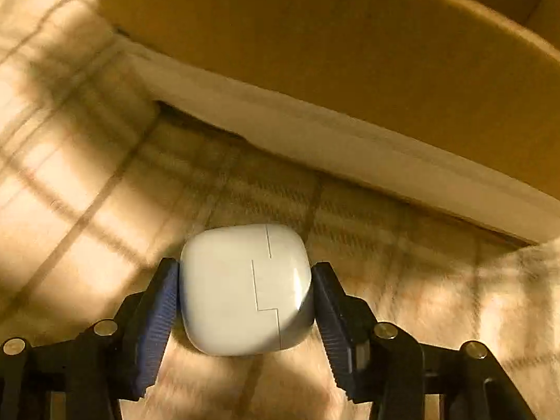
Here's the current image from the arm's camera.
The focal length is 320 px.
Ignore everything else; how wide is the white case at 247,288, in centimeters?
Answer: 4.5
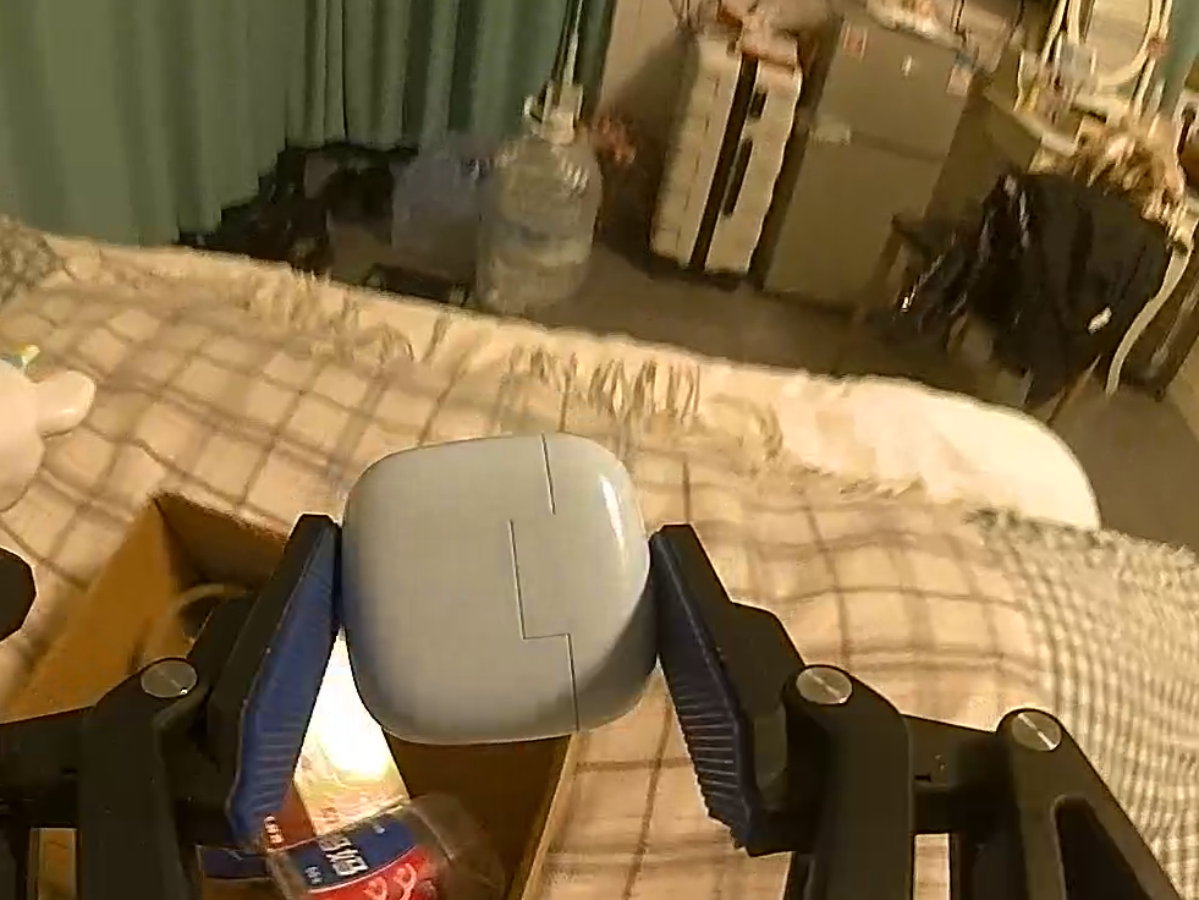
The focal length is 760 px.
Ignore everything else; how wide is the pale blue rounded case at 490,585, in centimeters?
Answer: 4.6
